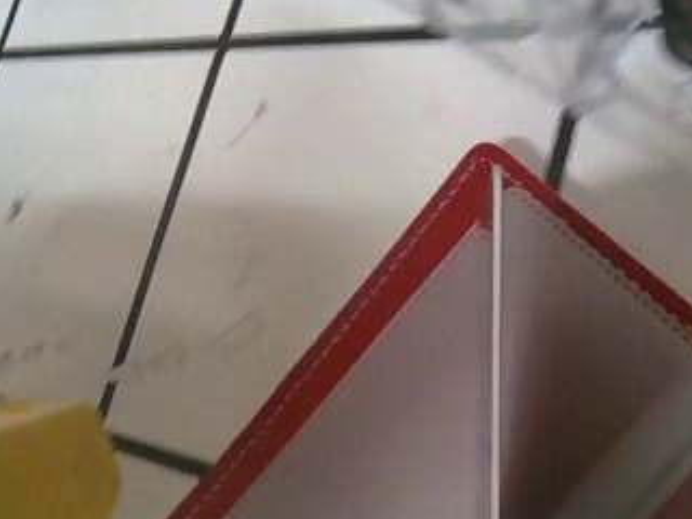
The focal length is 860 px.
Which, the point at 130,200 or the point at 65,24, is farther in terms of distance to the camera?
the point at 65,24

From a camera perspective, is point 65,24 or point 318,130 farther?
point 65,24

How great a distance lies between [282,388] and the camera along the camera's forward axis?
0.174 metres

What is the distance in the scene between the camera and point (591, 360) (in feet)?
0.448

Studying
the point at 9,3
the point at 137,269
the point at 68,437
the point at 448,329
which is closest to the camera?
the point at 68,437

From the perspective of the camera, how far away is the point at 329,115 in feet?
0.640

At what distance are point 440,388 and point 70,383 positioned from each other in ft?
0.344

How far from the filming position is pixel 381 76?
19.0cm

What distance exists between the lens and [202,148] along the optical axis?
0.217 meters

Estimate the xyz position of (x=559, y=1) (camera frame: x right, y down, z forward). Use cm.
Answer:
(4.2, -5.0, 16.8)

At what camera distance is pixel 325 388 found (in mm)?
168

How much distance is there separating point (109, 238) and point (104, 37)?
0.211 ft

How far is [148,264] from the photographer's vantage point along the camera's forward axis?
21.4cm

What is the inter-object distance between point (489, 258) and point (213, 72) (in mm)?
100

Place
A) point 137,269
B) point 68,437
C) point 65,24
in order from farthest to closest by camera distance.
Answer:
point 65,24, point 137,269, point 68,437

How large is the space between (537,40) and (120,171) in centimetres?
11.6

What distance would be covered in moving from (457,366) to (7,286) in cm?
14.4

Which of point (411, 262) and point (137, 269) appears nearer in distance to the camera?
point (411, 262)

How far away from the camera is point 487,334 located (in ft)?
0.493

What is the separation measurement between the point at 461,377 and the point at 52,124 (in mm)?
159

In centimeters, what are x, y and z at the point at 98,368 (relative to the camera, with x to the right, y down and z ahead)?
(-5.8, 2.7, 21.2)

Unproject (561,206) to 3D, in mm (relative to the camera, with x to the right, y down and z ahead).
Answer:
(38, -9, 150)

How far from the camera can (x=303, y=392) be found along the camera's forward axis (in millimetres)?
171
